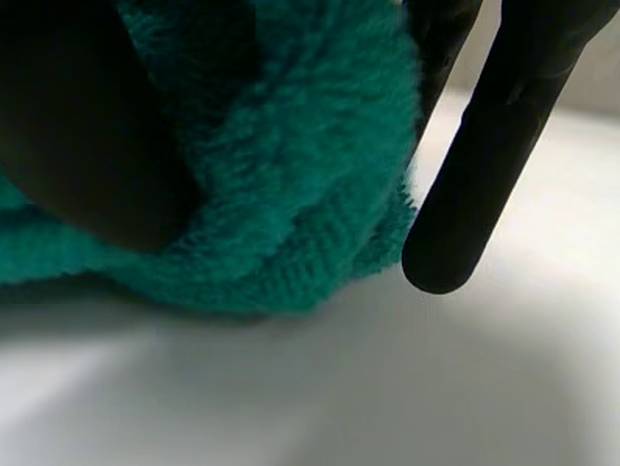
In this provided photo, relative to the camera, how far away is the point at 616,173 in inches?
15.25

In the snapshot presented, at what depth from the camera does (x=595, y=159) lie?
1.402 feet

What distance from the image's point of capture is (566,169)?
38.5 cm

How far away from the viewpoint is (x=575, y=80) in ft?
1.89

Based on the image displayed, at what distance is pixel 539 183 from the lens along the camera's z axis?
0.34 metres

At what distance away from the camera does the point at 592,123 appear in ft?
1.88
